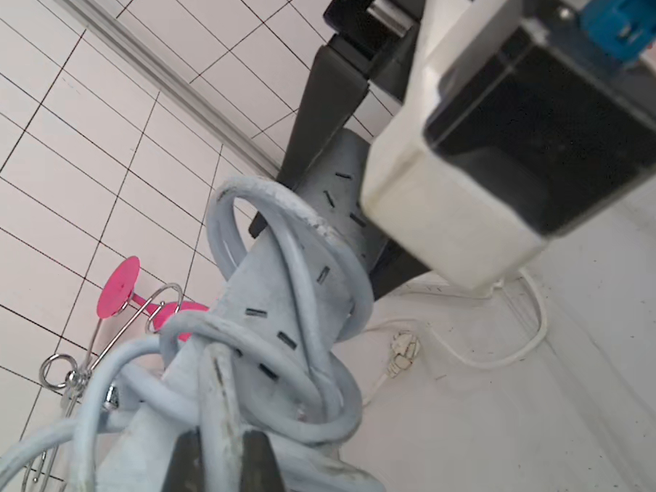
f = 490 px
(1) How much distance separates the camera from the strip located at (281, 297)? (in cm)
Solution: 18.7 centimeters
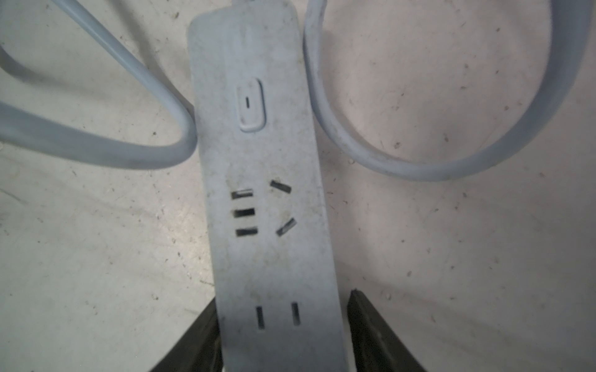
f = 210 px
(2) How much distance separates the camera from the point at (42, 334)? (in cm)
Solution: 10.9 centimeters
